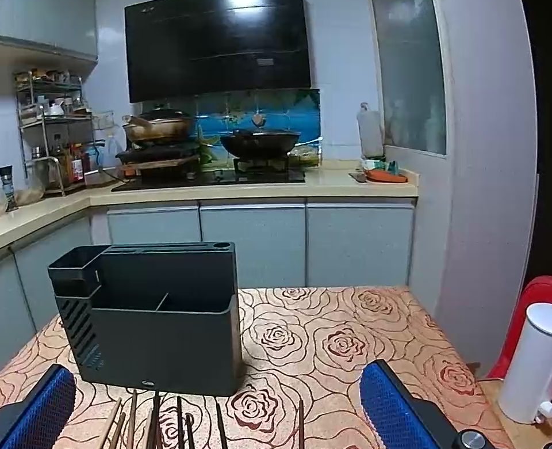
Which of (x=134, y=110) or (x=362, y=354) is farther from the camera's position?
(x=134, y=110)

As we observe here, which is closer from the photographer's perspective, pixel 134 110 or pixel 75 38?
pixel 75 38

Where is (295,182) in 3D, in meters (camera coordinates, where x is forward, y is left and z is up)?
(1.221, -0.068, 0.144)

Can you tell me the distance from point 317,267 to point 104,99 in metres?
1.38

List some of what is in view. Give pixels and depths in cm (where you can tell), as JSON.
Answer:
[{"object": "rose-patterned tablecloth", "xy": [342, 352], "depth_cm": 45.1}, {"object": "white kettle", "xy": [543, 364]}, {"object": "dark grey utensil holder", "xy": [158, 335], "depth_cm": 34.7}]

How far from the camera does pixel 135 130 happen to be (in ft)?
4.31

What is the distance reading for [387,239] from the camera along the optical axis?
1.19 m

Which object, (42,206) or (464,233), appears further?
(42,206)

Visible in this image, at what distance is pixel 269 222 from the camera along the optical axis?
47.35 inches

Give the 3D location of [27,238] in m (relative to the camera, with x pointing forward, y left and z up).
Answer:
(0.856, 0.724, -0.021)

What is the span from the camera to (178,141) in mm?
1400

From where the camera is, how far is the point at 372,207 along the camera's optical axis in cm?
117.1

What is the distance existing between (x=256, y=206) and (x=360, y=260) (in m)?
0.41

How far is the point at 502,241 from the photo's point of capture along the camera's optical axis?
88.7 centimetres

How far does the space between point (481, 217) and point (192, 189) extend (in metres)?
0.93

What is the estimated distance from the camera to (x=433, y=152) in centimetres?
100.2

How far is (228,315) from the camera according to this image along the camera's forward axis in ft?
1.13

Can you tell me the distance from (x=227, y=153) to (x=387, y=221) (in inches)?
34.30
